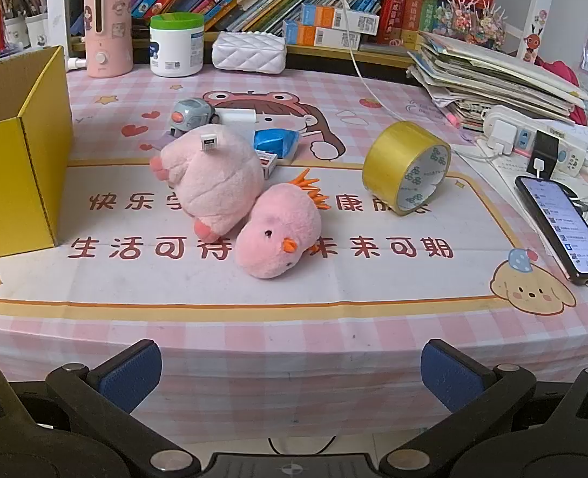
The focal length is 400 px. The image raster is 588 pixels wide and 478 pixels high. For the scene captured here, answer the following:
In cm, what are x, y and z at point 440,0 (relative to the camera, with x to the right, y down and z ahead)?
(33.0, -53.9, 75.2)

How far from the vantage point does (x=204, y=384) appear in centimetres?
26.6

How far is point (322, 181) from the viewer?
16.36 inches

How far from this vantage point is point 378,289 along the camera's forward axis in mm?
308

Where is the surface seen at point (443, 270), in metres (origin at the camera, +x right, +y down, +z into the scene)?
(0.130, 0.027, 0.334)

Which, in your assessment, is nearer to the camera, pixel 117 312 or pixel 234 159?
pixel 117 312

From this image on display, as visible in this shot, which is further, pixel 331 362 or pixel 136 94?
pixel 136 94

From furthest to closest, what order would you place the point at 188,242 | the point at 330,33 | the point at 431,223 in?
the point at 330,33 → the point at 431,223 → the point at 188,242

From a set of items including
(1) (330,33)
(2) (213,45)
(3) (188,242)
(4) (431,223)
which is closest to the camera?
(3) (188,242)

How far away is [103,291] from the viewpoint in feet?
0.89

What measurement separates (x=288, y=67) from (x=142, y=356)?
722mm

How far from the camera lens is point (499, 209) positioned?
1.400ft

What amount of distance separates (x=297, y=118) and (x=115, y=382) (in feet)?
1.59

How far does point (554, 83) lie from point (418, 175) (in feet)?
1.30

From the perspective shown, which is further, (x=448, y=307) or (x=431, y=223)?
(x=431, y=223)

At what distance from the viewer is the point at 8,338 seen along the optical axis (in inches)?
9.14

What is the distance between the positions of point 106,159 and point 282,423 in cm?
32.4

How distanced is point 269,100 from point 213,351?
1.399 ft

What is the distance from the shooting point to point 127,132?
0.45m

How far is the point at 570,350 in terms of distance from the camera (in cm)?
29.5

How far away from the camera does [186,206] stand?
30.0 centimetres

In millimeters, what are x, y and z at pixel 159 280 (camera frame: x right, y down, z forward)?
(-100, 31, 287)

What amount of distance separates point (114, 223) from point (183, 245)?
0.07m
